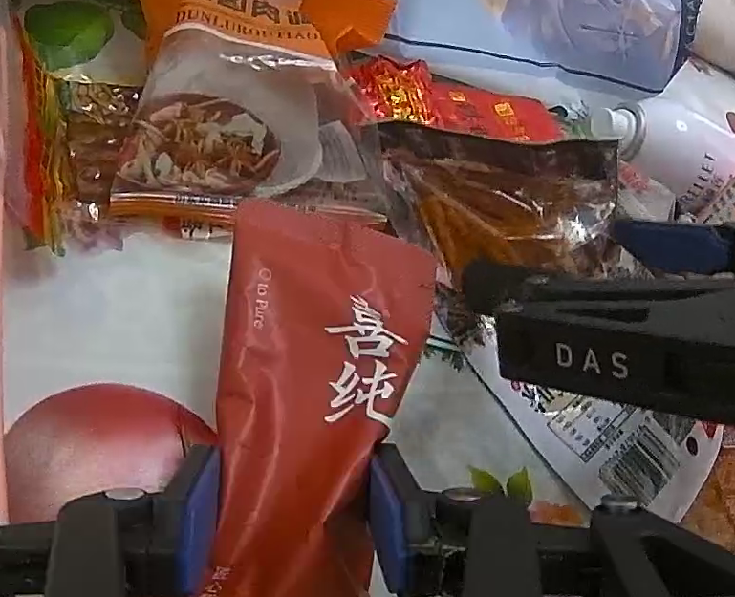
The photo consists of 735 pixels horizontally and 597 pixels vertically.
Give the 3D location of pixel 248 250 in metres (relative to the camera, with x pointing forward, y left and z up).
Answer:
(0.180, 0.030, 0.012)

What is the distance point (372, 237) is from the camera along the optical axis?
19.5cm

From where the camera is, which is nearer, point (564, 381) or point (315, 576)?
point (315, 576)

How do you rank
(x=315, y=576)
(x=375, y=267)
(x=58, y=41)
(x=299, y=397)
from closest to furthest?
(x=315, y=576), (x=299, y=397), (x=375, y=267), (x=58, y=41)

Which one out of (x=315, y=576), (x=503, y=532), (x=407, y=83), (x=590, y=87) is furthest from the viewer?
(x=590, y=87)

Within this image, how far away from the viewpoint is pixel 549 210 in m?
0.26

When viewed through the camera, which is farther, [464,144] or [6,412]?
[464,144]

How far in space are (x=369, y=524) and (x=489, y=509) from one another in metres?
0.04

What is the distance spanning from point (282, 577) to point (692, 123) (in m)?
0.32

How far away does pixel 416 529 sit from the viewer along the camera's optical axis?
11.1 cm

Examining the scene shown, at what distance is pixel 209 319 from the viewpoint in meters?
0.21

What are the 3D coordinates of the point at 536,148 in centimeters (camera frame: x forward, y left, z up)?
(25.7, -6.3, 5.5)

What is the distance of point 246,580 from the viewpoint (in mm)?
135

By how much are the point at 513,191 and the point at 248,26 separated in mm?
114

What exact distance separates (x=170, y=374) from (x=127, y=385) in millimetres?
13

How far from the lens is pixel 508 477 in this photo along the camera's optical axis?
22.6 centimetres

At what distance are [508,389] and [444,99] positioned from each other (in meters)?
0.13

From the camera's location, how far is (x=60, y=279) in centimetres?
18.8

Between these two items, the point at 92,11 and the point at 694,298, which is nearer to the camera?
the point at 694,298

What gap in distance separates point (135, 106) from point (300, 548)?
0.16 metres

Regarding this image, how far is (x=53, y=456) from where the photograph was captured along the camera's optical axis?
0.16 m

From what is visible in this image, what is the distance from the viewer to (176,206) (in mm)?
215

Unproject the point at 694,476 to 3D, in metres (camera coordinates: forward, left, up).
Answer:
(0.243, -0.124, -0.066)
